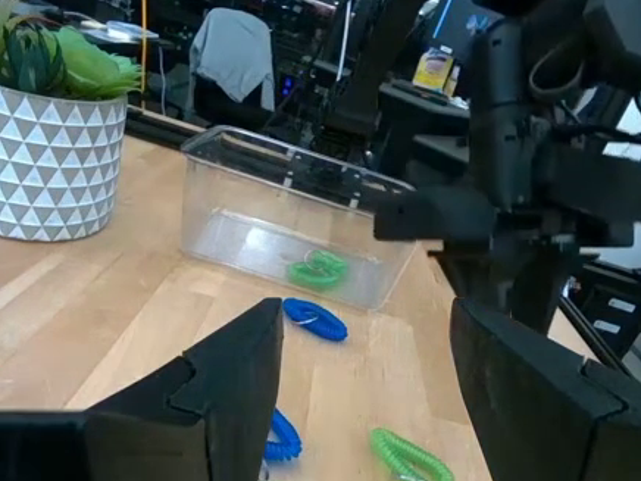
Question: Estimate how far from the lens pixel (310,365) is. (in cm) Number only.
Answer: 37.1

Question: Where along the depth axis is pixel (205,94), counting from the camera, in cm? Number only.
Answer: 290.8

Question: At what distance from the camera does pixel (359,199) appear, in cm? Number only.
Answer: 54.8

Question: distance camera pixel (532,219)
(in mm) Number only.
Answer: 278

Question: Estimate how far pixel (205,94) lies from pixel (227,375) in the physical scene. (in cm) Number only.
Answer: 306.1

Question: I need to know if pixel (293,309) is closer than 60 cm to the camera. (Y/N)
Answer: Y

